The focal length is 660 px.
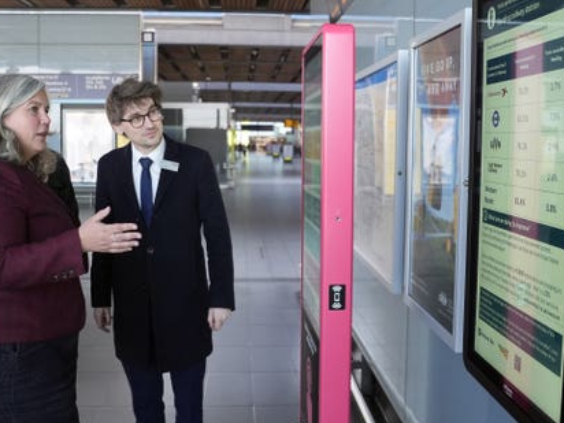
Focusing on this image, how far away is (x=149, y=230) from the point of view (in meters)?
2.65

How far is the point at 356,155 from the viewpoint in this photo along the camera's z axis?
11.7 feet

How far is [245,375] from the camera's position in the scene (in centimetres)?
465

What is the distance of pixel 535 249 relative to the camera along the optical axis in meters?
1.43

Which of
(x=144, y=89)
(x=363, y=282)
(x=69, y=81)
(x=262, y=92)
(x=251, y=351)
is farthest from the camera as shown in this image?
(x=262, y=92)

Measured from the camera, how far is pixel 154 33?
36.4 feet

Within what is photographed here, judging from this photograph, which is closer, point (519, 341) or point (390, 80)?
point (519, 341)

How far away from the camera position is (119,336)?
9.06 ft

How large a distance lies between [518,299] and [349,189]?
1.83 ft

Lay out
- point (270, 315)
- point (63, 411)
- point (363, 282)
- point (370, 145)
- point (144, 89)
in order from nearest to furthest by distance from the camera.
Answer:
point (63, 411)
point (144, 89)
point (370, 145)
point (363, 282)
point (270, 315)

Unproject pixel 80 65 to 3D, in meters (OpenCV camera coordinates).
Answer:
(-3.43, -2.49, 11.00)

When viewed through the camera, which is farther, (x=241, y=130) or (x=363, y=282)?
(x=241, y=130)

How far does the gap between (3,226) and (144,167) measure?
0.93 m

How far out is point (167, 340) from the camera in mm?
2687

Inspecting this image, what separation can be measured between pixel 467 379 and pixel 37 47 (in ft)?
34.1

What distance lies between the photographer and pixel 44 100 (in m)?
2.02

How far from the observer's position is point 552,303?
138 centimetres

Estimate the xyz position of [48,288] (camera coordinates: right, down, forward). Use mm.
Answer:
(-702, 231, 1957)

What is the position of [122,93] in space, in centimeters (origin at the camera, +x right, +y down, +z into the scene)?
(-62, -46, 252)

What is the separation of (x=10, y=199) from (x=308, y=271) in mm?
1103

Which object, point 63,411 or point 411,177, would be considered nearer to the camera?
point 63,411

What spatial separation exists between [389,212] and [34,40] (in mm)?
9665

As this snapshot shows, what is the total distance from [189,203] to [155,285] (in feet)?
1.19
